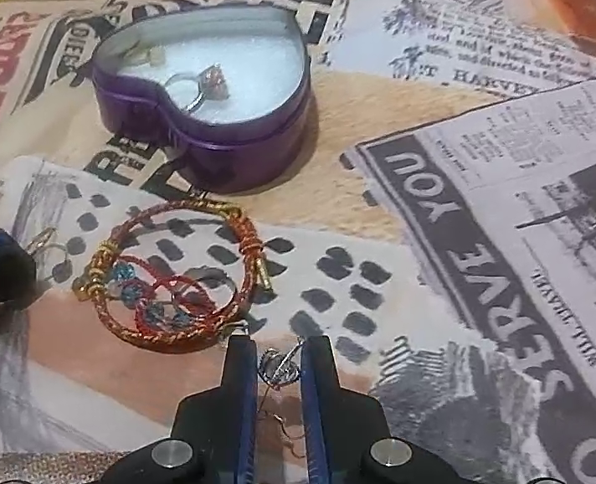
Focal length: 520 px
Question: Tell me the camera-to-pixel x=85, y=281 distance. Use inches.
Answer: 7 inches

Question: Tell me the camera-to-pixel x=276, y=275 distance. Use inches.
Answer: 7 inches

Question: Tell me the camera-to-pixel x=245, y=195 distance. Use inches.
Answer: 8 inches

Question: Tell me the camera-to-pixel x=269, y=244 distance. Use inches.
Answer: 7 inches

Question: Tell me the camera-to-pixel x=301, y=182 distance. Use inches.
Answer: 8 inches

